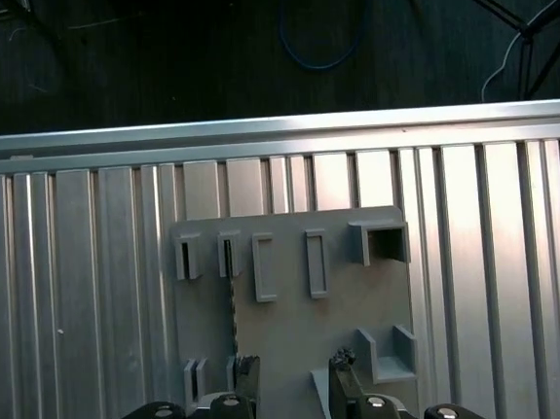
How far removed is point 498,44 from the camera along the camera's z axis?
1205 mm

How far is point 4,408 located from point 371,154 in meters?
0.41

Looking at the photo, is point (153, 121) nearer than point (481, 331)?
No

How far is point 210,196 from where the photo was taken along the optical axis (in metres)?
0.35

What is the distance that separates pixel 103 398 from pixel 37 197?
19.5 cm

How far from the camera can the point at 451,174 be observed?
0.36 metres

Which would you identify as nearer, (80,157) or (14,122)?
(80,157)

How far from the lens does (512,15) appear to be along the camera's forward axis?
111.7cm

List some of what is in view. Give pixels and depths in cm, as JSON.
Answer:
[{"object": "grey tray", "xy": [288, 337], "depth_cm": 34.5}]

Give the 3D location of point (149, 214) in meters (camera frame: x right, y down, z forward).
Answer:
(-0.120, 0.004, 0.351)

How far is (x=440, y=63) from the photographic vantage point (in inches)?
47.10

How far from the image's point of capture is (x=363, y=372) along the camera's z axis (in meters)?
0.34

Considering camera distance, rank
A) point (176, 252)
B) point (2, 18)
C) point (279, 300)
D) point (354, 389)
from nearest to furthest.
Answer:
point (354, 389) < point (176, 252) < point (279, 300) < point (2, 18)

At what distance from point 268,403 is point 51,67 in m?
1.24

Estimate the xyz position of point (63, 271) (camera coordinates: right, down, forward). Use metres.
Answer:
(-0.199, 0.057, 0.346)

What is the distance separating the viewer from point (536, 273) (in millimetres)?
360

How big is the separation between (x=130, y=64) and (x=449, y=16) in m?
1.00

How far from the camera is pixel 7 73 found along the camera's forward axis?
1158 millimetres
